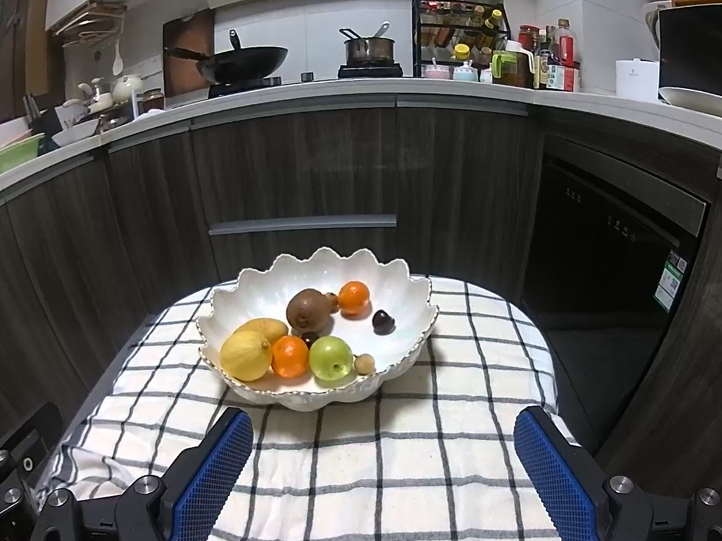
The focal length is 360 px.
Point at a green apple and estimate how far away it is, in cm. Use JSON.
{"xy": [330, 354], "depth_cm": 36.7}
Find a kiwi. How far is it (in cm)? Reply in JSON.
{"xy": [308, 310], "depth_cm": 43.1}
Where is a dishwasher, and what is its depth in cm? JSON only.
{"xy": [615, 234], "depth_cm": 54.2}
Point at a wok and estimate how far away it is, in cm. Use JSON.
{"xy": [254, 63], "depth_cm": 88.7}
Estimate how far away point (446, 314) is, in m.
0.50
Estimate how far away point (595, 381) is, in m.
0.64
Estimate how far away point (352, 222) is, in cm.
99.5
